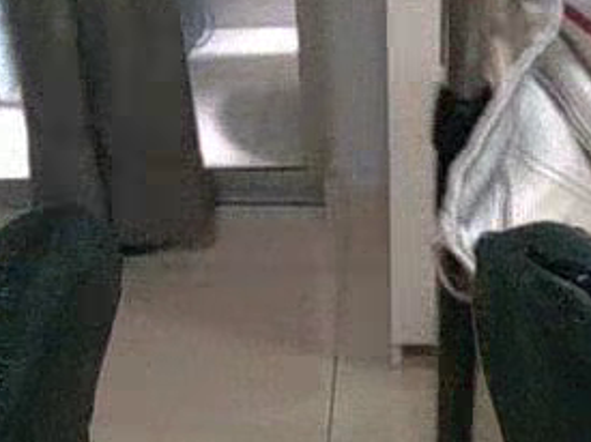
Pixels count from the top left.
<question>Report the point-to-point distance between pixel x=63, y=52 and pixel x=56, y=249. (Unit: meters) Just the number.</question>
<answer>1.198</answer>
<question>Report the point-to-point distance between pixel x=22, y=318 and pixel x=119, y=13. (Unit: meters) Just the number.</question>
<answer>1.178</answer>
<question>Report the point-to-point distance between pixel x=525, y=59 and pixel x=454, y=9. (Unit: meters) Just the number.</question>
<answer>0.042</answer>
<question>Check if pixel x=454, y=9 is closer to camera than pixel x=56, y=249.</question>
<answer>nope</answer>
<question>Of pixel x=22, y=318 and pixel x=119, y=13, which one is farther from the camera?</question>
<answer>pixel x=119, y=13</answer>
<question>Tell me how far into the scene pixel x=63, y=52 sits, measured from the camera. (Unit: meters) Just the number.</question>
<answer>1.216</answer>
